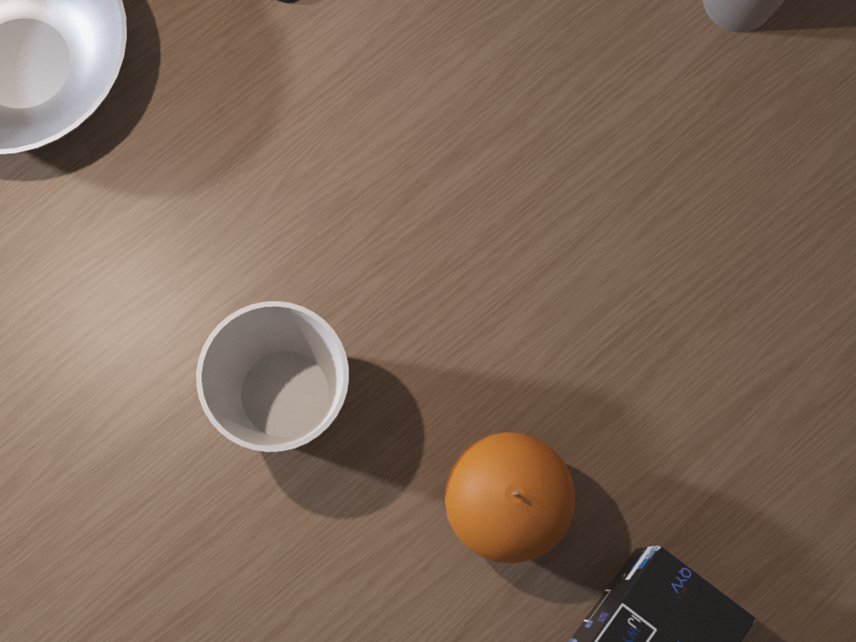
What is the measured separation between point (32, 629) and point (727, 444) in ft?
1.441

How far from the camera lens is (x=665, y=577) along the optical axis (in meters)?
0.695

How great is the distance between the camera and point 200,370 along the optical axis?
0.715 meters

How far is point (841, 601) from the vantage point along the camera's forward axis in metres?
0.771

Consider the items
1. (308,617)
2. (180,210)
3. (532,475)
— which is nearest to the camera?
(532,475)

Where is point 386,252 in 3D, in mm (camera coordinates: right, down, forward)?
(-27, -44, 810)

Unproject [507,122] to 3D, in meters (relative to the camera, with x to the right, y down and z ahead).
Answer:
(0.052, -0.130, 0.829)

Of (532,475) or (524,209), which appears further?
(524,209)

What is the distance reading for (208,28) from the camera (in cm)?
83.8

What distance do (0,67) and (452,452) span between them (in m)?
0.387

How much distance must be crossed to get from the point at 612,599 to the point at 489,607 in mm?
83

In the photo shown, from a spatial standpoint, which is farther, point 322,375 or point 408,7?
point 408,7

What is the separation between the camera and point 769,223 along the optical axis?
818mm

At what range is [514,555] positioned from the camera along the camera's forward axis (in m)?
0.721

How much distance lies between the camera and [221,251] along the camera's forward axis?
808 mm

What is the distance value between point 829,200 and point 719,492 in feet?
0.674

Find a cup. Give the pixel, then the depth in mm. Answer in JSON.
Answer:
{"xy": [272, 376], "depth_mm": 789}

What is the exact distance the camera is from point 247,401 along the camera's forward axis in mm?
785
